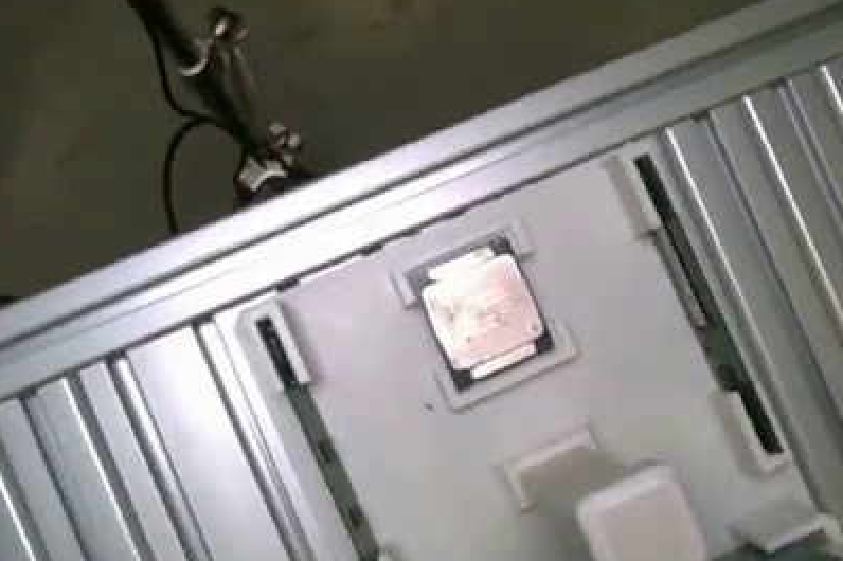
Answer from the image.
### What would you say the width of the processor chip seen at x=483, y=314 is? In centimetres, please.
approximately 4.3 cm

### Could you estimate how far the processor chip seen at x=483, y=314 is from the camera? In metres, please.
approximately 0.345 m

